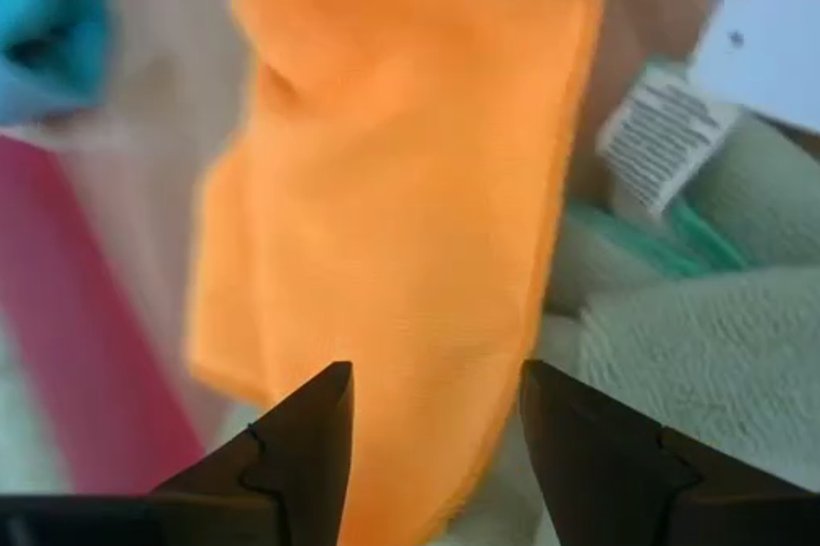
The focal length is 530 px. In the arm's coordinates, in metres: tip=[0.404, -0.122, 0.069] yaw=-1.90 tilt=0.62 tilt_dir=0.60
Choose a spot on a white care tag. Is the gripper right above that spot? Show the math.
White care tag: at (799, 59)
Where the gripper would land: (496, 368)
Offset right in the picture ≈ 0.070 m
Offset up in the picture ≈ 0.078 m
Picture right, in the arm's axes = (cos(yaw), sin(yaw)) = (cos(-1.90), sin(-1.90)) = (-0.323, -0.946)
Picture up, in the arm's axes = (-sin(yaw), cos(yaw)) = (0.946, -0.323)
Move = offset right * picture right + offset up * picture up = 0.070 * (-0.323, -0.946) + 0.078 * (0.946, -0.323) = (0.051, -0.091) m
Target = tip + move = (0.404, -0.122) + (0.051, -0.091) = (0.455, -0.213) m
Distance to move = sqrt(0.051^2 + (-0.091)^2) = 0.104 m
Lined up (within 0.02 m)? 0.104 >= 0.02, so no
